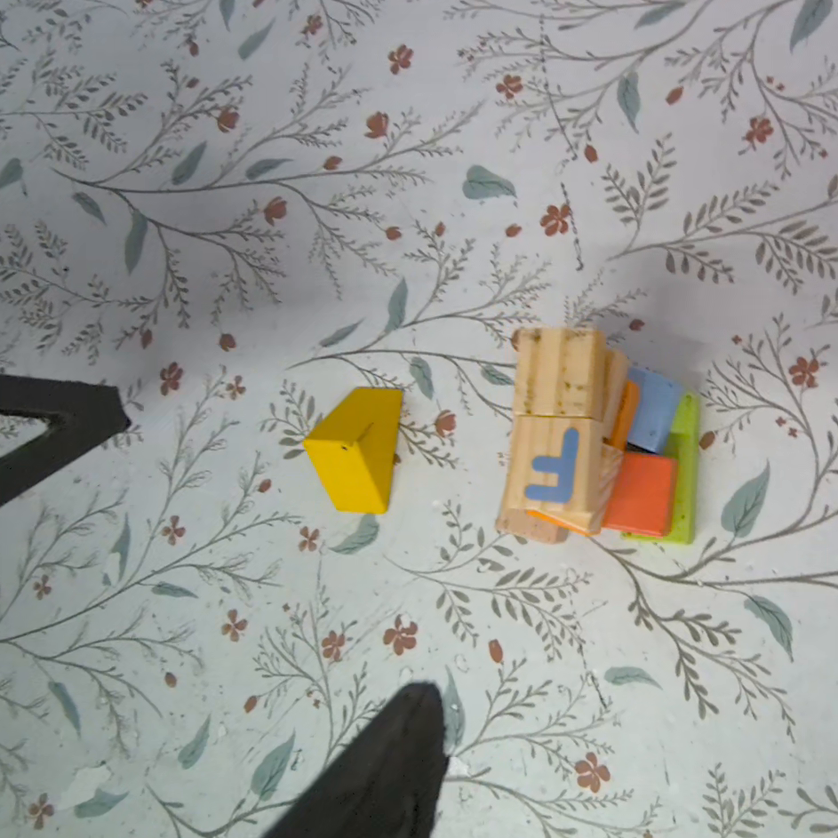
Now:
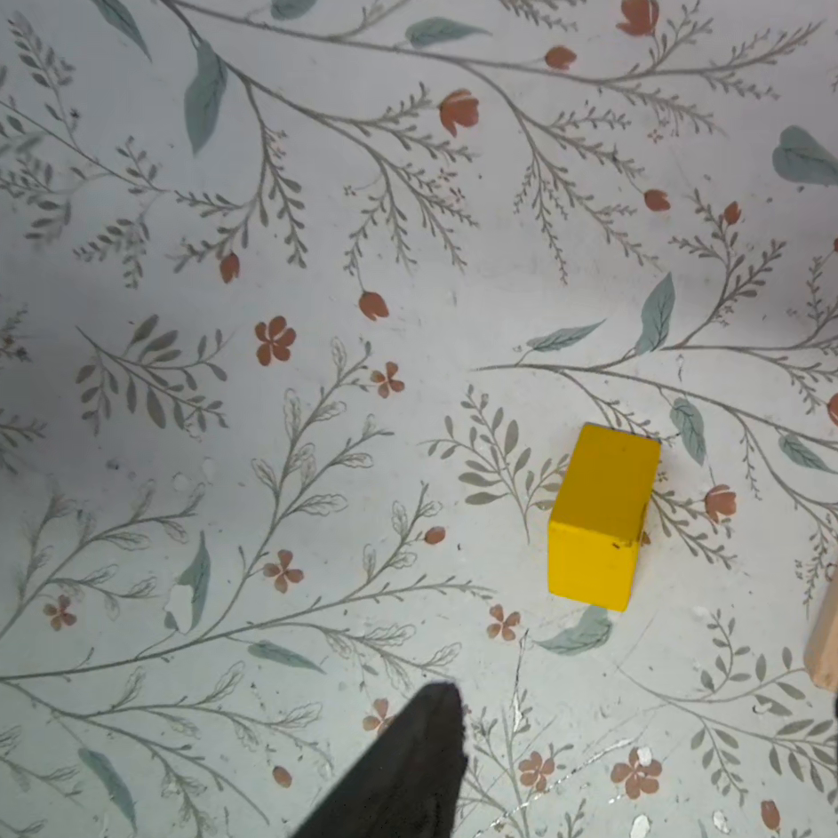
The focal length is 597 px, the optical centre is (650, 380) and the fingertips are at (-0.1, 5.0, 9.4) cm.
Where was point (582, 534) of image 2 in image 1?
[324, 445]
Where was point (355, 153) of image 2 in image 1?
[217, 251]
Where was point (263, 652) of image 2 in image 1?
[160, 590]
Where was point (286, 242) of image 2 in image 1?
[178, 315]
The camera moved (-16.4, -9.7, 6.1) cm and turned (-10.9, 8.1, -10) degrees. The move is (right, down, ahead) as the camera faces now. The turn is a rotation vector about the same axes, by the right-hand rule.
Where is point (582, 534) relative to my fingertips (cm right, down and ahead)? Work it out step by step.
In image 1: (324, 445)
Lens distortion: small
Corrected for the turn = (324, 445) rotated by (10.9, -8.1, 10) degrees = (205, 261)
Shift in x = 205 - 582 = -377 px
Pixels from centre = 205 - 650 = -445 px
Depth = (focal length · move right - pixels from centre · move ahead) / shift = (597 · (-16.4) - (-445) · 6.1) / (-377) = (-9790.8 - (-2714.5)) / (-377) = -7076.3 / (-377) = 18.8 cm
Right of the camera ≈ -2.1 cm
Down from the camera ≈ 4.5 cm
Offset = (right, down, depth) - fingertips = (-2.1, 4.5, 18.8) - (-0.1, 5.0, 9.4) = (-2.0, -0.5, 9.4) cm
If I closed now, would that point be between the fingertips? no
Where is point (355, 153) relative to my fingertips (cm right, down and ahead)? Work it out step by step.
In image 1: (217, 251)
Lens distortion: small
Corrected for the turn = (217, 251) rotated by (10.9, -8.1, 10) degrees = (76, -1)
Shift in x = 76 - 355 = -279 px
Pixels from centre = 76 - 650 = -574 px
Depth = (focal length · move right - pixels from centre · move ahead) / shift = (597 · (-16.4) - (-574) · 6.1) / (-279) = (-9790.8 - (-3501.4)) / (-279) = -6289.4 / (-279) = 22.5 cm
Right of the camera ≈ -11.2 cm
Down from the camera ≈ -8.0 cm
Offset = (right, down, depth) - fingertips = (-11.2, -8.0, 22.5) - (-0.1, 5.0, 9.4) = (-11.1, -13.0, 13.1) cm
If I closed now, would that point be between the fingertips? no
